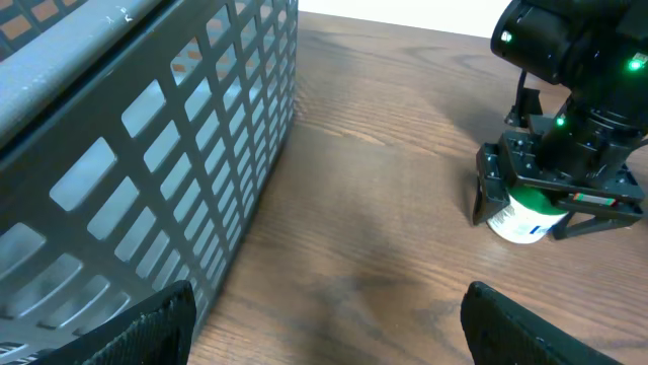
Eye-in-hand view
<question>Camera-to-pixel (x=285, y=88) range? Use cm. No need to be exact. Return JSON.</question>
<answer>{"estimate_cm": 35}</answer>
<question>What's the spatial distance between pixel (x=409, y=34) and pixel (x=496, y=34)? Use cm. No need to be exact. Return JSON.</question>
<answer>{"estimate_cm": 41}</answer>
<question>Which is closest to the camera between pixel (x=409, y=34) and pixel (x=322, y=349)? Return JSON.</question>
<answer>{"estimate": "pixel (x=322, y=349)"}</answer>
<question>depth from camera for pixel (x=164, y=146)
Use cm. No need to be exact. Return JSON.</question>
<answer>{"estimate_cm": 16}</answer>
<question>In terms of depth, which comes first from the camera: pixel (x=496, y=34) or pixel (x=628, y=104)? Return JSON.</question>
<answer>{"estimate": "pixel (x=628, y=104)"}</answer>
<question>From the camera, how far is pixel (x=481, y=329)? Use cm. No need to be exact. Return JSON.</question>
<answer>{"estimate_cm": 8}</answer>
